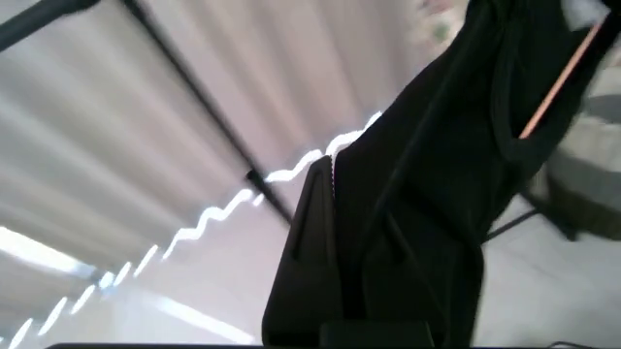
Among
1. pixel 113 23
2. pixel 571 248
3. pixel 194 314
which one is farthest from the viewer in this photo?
pixel 194 314

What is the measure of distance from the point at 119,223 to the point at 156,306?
41.2 cm

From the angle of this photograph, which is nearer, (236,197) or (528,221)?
(528,221)

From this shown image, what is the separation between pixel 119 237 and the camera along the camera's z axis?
129.8 cm

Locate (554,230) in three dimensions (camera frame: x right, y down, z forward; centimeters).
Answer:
(83.0, 18.0, 105.0)

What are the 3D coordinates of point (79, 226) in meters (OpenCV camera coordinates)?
(-0.860, 0.187, 1.182)

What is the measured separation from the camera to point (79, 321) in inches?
57.09

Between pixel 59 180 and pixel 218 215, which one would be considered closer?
pixel 59 180

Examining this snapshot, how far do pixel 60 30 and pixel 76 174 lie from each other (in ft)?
1.540

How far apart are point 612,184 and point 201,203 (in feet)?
4.427

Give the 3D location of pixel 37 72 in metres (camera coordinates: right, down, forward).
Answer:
(-0.693, -0.269, 0.803)

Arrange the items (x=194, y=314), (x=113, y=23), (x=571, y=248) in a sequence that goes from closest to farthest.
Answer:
1. (x=113, y=23)
2. (x=571, y=248)
3. (x=194, y=314)

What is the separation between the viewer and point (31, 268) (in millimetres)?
1234

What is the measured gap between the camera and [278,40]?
1.016 metres

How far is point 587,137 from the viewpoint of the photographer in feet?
2.489

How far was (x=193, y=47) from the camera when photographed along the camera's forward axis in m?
0.925

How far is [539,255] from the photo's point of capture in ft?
3.385

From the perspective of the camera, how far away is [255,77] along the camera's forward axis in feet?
3.512

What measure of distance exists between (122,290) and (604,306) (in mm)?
1814

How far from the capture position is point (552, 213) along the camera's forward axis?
1054 mm

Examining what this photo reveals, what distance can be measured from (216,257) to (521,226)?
1217mm

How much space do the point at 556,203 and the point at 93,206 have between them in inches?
63.08

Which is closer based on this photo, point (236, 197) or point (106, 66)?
point (106, 66)
